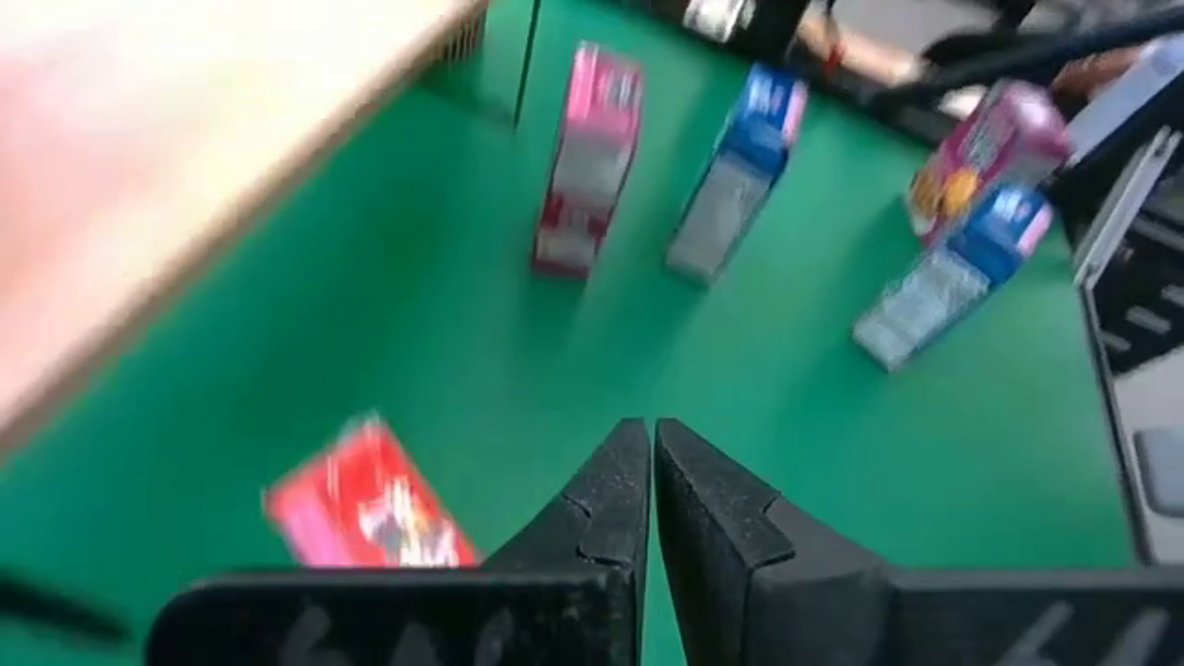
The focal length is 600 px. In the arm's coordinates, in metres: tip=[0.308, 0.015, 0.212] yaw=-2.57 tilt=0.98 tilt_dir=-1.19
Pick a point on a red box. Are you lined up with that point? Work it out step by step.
Red box: at (361, 500)
Where the gripper would land if lowered vertically: (496, 633)
Gap right in the image ≈ -0.058 m
Gap up in the image ≈ 0.016 m
Image right, in the arm's axes = (cos(yaw), sin(yaw)) = (cos(-2.57), sin(-2.57)) = (-0.841, -0.541)
Image up, in the arm's axes = (-sin(yaw), cos(yaw)) = (0.541, -0.841)
Move = gap right · image right + gap up · image up = -0.058 · (-0.841, -0.541) + 0.016 · (0.541, -0.841) = (0.057, 0.018) m
Goal = tip + move = (0.308, 0.015) + (0.057, 0.018) = (0.365, 0.033) m
Length of the move = √(0.057² + 0.018²) = 0.060 m
Lined up (within 0.02 m)? 0.060 ≥ 0.02, so no
